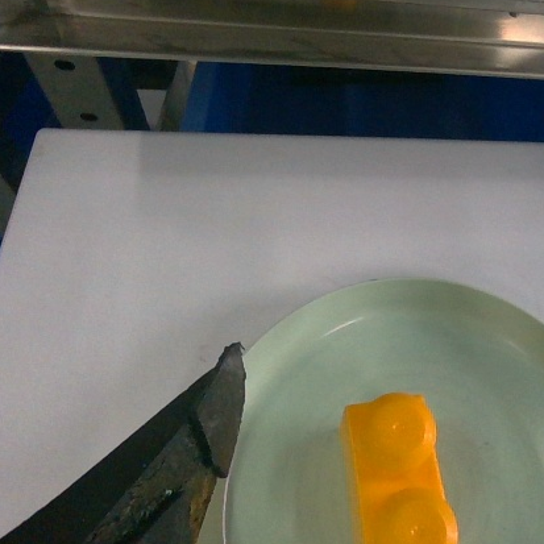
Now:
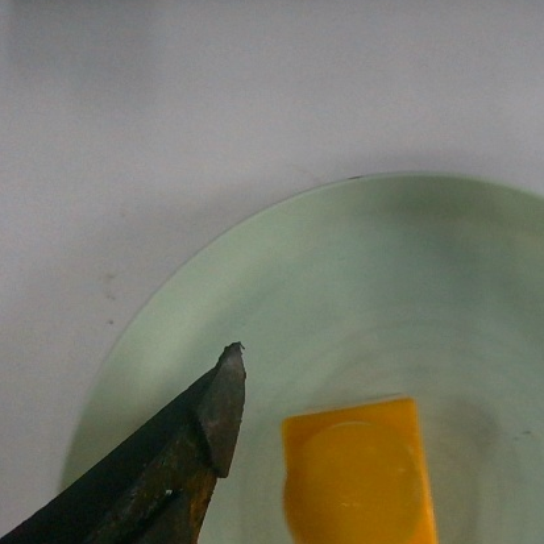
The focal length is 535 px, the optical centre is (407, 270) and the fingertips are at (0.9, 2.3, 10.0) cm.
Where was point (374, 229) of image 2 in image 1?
[384, 315]
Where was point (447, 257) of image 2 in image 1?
[432, 333]
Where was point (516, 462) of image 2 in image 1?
[481, 463]
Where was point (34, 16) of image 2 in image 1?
[154, 186]
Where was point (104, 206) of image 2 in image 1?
[200, 300]
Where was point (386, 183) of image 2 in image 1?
[392, 284]
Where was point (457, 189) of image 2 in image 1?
[439, 289]
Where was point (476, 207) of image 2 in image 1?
[450, 302]
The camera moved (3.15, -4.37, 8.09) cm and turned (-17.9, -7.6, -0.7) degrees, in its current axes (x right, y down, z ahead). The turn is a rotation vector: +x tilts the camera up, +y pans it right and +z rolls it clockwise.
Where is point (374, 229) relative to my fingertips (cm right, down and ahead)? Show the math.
Same point in image 1: (384, 315)
Lens distortion: small
With the camera's turn undone = (384, 315) rotated by (17.9, 7.6, 0.7) degrees = (456, 145)
Shift in y = 145 - 229 = -84 px
Pixels from centre = 145 - 270 = -125 px
Depth = (focal length × move down - pixels from centre × move ahead) / shift = (535 × (-4.37) - (-125) × 8.09) / (-84) = (-2337.95 - (-1011.25)) / (-84) = -1326.7 / (-84) = 15.8 cm
Right of the camera = (x - centre x) × depth / focal length = (374 - 407) × 15.8 / 535 = -1.0 cm
Down from the camera = (y - centre y) × depth / focal length = (229 - 270) × 15.8 / 535 = -1.2 cm
Offset = (right, down, depth) - fingertips = (-1.0, -1.2, 15.8) - (0.9, 2.3, 10.0) = (-1.9, -3.5, 5.8) cm
Between the fingers? no
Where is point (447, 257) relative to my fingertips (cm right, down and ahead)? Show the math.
Same point in image 1: (432, 333)
Lens distortion: small
With the camera's turn undone = (432, 333) rotated by (17.9, 7.6, 0.7) degrees = (506, 164)
Shift in y = 164 - 257 = -93 px
Pixels from centre = 164 - 270 = -106 px
Depth = (focal length × move down - pixels from centre × move ahead) / shift = (535 × (-4.37) - (-106) × 8.09) / (-93) = (-2337.95 - (-857.54)) / (-93) = -1480.41 / (-93) = 15.9 cm
Right of the camera = (x - centre x) × depth / focal length = (447 - 407) × 15.9 / 535 = 1.2 cm
Down from the camera = (y - centre y) × depth / focal length = (257 - 270) × 15.9 / 535 = -0.4 cm
Offset = (right, down, depth) - fingertips = (1.2, -0.4, 15.9) - (0.9, 2.3, 10.0) = (0.3, -2.7, 5.9) cm
Between the fingers? no
